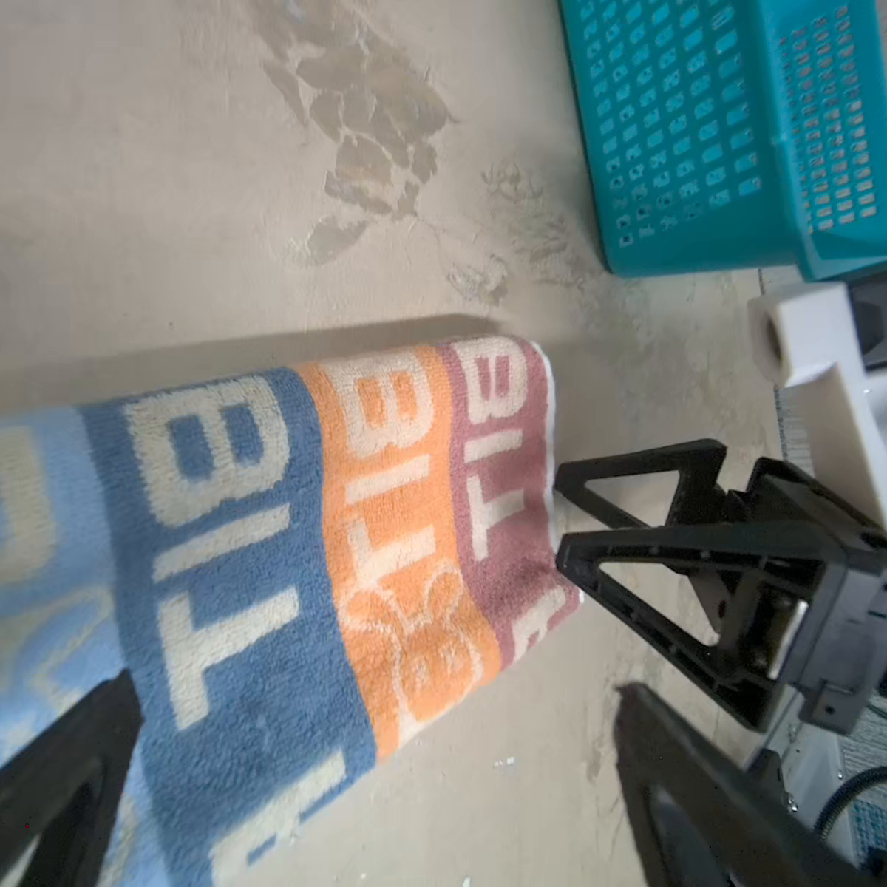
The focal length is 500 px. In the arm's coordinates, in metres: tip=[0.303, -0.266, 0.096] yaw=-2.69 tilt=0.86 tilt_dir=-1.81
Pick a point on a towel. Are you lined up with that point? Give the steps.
Towel: pixel (280, 540)
Spot straight below the gripper: (235, 644)
Offset right in the picture ≈ 0.014 m
Offset up in the picture ≈ 0.028 m
Picture right, in the arm's axes = (cos(yaw), sin(yaw)) = (cos(-2.69), sin(-2.69)) = (-0.900, -0.436)
Picture up, in the arm's axes = (-sin(yaw), cos(yaw)) = (0.436, -0.900)
Move = offset right × picture right + offset up × picture up = 0.014 × (-0.900, -0.436) + 0.028 × (0.436, -0.900) = (0.000, -0.031) m
Goal = tip + move = (0.303, -0.266) + (0.000, -0.031) = (0.303, -0.297) m
Distance to move = √(0.000² + (-0.031)²) = 0.031 m
Lined up (within 0.02 m)? 0.031 ≥ 0.02, so no
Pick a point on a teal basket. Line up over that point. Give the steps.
Teal basket: pixel (734, 97)
Spot straight below the gripper: (235, 644)
Offset right in the picture ≈ 0.198 m
Offset up in the picture ≈ 0.213 m
Picture right, in the arm's axes = (cos(yaw), sin(yaw)) = (cos(-2.69), sin(-2.69)) = (-0.900, -0.436)
Picture up, in the arm's axes = (-sin(yaw), cos(yaw)) = (0.436, -0.900)
Move = offset right × picture right + offset up × picture up = 0.198 × (-0.900, -0.436) + 0.213 × (0.436, -0.900) = (-0.085, -0.278) m
Goal = tip + move = (0.303, -0.266) + (-0.085, -0.278) = (0.218, -0.544) m
Distance to move = √((-0.085)² + (-0.278)²) = 0.291 m
Lined up already (within 0.02 m)? 0.291 ≥ 0.02, so no
